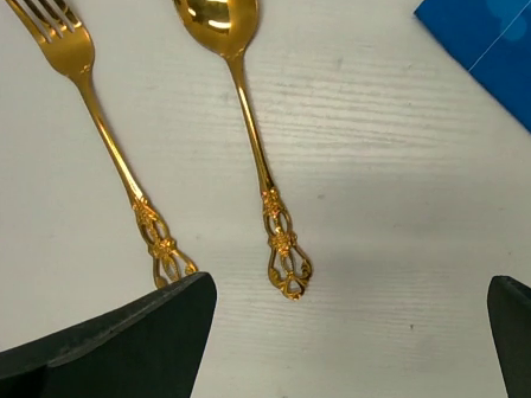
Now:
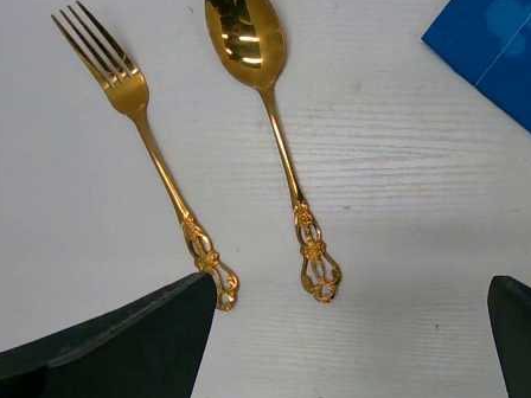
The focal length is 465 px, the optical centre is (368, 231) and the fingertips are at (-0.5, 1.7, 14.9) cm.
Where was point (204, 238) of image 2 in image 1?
[159, 223]
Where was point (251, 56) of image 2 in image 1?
[218, 18]
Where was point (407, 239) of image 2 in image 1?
[385, 234]
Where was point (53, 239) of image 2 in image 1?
out of view
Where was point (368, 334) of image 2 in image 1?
[338, 332]
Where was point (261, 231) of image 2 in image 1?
[224, 218]
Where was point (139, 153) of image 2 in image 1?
[83, 122]
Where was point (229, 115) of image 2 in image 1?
[190, 85]
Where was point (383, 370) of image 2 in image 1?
[352, 369]
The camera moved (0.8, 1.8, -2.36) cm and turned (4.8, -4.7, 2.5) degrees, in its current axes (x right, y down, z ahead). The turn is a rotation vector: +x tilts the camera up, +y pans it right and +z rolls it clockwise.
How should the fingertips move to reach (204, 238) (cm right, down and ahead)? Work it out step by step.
In image 1: (159, 223)
Lens distortion: small
Corrected for the turn = (159, 223) rotated by (-4.8, 4.7, -2.5) degrees = (204, 270)
Parallax in y = 270 − 238 = 32 px
Pixels from centre = 270 − 231 = 39 px
Depth = (focal length × move down − pixels from centre × move ahead) / parallax = (465 × 1.8 − 39 × (-2.36)) / 32 = (837 − (-92.04)) / 32 = 929.04 / 32 = 29.0 cm
Right of the camera = (x − centre x) × depth / focal length = (204 − 368) × 29.0 / 465 = -10.2 cm
Down from the camera = (y − centre y) × depth / focal length = (238 − 231) × 29.0 / 465 = 0.4 cm
Offset = (right, down, depth) − fingertips = (-10.2, 0.4, 29.0) − (-0.5, 1.7, 14.9) = (-9.7, -1.3, 14.1) cm
Between the fingers? no
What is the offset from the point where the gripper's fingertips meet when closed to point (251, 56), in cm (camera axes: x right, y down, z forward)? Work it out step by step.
In image 1: (218, 18)
Lens distortion: small
Corrected for the turn = (218, 18) rotated by (-4.8, 4.7, -2.5) degrees = (256, 73)
Parallax in y = 73 − 56 = 17 px
Pixels from centre = 73 − 231 = -158 px
Depth = (focal length × move down − pixels from centre × move ahead) / parallax = (465 × 1.8 − (-158) × (-2.36)) / 17 = (837 − 372.88) / 17 = 464.12 / 17 = 27.3 cm
Right of the camera = (x − centre x) × depth / focal length = (251 − 368) × 27.3 / 465 = -6.9 cm
Down from the camera = (y − centre y) × depth / focal length = (56 − 231) × 27.3 / 465 = -10.3 cm
Offset = (right, down, depth) − fingertips = (-6.9, -10.3, 27.3) − (-0.5, 1.7, 14.9) = (-6.4, -12.0, 12.4) cm
Between the fingers? no
